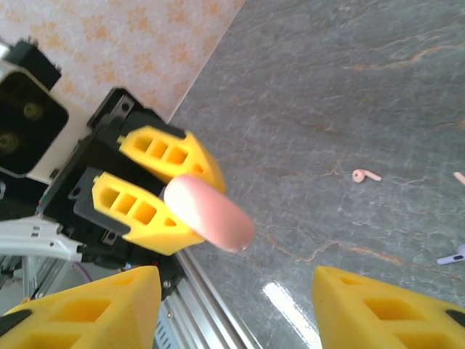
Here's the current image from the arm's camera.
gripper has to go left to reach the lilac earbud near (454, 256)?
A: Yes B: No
B
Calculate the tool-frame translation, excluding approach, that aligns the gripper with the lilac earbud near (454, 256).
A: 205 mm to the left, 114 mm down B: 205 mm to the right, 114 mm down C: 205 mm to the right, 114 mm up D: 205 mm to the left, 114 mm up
B
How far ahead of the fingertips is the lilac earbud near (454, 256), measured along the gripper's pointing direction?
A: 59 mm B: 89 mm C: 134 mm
C
